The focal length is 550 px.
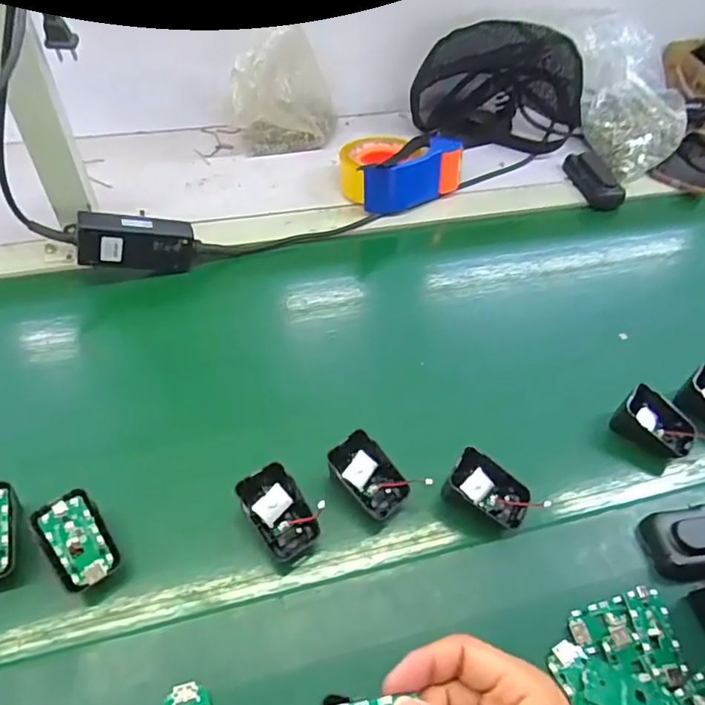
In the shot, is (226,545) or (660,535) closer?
(660,535)

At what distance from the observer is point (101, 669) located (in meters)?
0.371

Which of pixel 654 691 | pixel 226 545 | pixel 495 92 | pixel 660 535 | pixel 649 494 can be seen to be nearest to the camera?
pixel 654 691

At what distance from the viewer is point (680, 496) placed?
0.477 m

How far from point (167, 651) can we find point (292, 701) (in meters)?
0.091

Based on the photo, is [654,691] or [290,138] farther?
[290,138]

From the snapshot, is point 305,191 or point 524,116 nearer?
point 305,191

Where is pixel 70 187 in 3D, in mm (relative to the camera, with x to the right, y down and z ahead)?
(-284, -167, 559)

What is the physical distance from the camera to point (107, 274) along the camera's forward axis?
661mm

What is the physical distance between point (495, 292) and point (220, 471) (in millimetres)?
389

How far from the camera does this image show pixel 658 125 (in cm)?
79.0

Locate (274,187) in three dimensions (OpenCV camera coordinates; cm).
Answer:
(-10.6, -22.6, 75.7)

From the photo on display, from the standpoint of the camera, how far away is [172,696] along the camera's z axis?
0.357 metres

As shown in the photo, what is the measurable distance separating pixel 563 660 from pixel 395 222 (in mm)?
516

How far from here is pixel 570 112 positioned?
2.703 feet

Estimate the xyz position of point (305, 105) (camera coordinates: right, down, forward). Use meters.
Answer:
(-0.065, -0.341, 0.766)

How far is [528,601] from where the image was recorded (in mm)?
420

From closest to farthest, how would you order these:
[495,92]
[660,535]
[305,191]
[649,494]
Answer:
1. [660,535]
2. [649,494]
3. [305,191]
4. [495,92]

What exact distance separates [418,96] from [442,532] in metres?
0.635

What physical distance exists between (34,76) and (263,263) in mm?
283

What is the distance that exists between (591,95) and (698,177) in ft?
0.939

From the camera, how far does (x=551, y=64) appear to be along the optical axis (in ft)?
2.648

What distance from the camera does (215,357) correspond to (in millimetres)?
669
